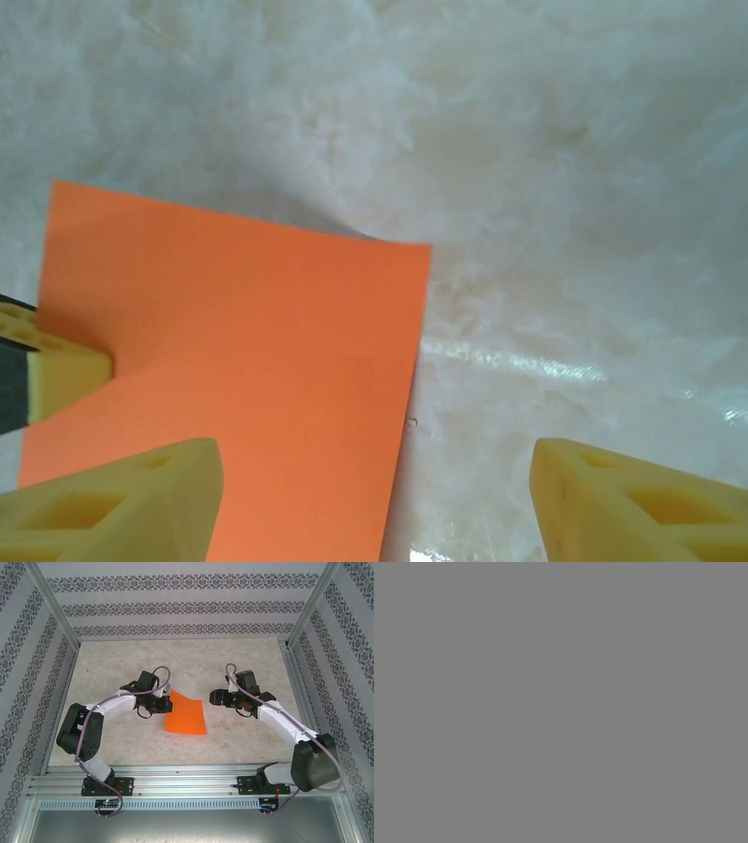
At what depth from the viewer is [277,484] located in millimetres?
229

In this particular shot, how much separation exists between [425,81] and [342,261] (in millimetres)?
109

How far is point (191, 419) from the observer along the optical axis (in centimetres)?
22.5

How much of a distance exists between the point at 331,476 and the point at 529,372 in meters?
0.111

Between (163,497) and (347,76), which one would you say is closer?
(163,497)

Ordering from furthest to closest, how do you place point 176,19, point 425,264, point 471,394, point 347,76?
point 176,19, point 347,76, point 425,264, point 471,394

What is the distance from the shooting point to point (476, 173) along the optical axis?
0.749 feet

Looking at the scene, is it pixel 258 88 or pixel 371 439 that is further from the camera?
pixel 258 88

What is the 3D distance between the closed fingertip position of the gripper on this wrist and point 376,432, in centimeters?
14.2

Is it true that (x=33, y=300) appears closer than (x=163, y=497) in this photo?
No

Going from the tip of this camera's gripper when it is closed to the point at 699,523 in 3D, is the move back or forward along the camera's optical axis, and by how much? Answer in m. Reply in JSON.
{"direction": "back", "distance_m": 0.029}

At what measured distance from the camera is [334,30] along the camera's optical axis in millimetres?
287

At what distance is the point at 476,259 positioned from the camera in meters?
0.222

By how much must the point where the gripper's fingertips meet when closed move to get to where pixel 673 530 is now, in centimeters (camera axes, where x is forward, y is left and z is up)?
(-3.5, -3.7, 0.4)

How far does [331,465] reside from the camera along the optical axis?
9.09 inches

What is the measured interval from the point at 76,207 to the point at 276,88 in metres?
0.148

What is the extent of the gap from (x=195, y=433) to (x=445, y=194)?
17.2cm

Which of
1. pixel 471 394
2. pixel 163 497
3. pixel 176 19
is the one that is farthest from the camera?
pixel 176 19

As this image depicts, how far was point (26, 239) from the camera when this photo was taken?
43.4 centimetres

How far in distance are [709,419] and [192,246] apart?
232 millimetres

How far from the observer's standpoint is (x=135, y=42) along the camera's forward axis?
0.394m

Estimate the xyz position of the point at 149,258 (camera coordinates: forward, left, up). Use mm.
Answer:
(223, 109, 13)

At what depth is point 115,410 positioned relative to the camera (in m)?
0.223

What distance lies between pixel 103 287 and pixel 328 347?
0.114 metres

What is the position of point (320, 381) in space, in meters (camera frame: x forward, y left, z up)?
(0.233, 0.028, -0.048)

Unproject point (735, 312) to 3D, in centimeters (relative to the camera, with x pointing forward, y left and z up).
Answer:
(17.2, -13.6, -1.0)

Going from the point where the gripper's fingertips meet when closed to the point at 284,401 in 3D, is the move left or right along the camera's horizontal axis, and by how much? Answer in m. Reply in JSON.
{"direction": "left", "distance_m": 0.046}
